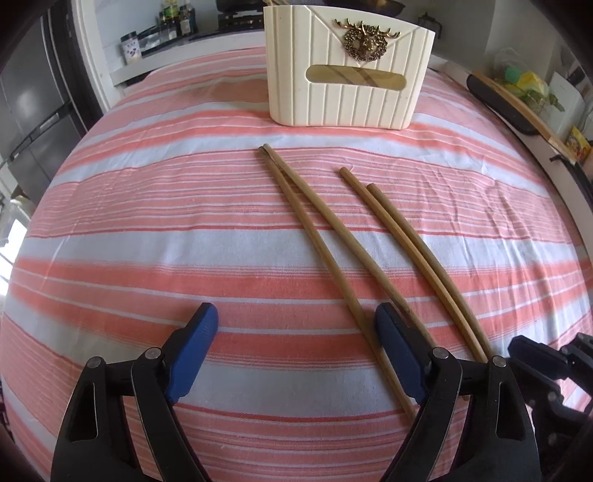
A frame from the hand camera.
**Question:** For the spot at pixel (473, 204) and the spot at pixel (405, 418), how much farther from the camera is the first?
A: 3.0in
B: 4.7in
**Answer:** A

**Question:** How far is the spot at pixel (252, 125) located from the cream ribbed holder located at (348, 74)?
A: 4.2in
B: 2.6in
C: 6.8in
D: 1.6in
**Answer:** A

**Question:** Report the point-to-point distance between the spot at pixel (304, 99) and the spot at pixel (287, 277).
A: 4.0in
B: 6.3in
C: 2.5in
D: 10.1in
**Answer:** B

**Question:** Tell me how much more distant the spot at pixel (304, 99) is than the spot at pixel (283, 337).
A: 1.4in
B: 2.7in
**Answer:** B

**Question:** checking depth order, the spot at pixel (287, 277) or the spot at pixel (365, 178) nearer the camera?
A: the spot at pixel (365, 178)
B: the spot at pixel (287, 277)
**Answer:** B

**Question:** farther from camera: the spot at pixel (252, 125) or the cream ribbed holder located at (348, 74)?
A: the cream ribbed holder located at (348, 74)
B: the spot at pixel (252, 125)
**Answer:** B

